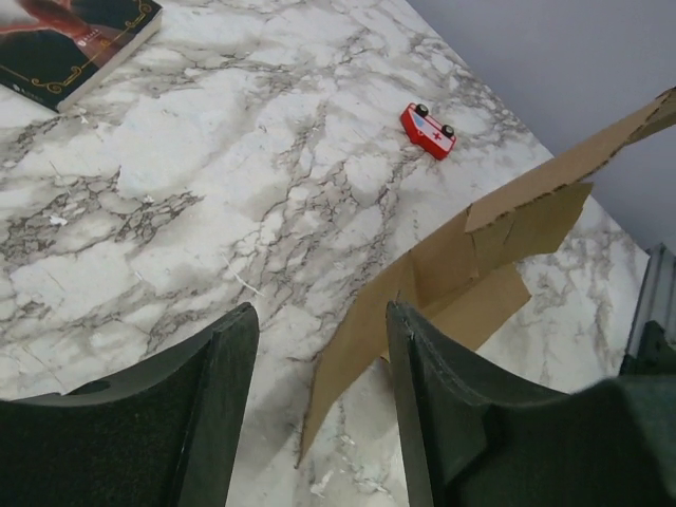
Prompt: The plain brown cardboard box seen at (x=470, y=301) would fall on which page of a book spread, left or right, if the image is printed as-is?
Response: Right.

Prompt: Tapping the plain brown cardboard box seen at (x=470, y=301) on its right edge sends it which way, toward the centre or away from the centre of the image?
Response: Toward the centre.

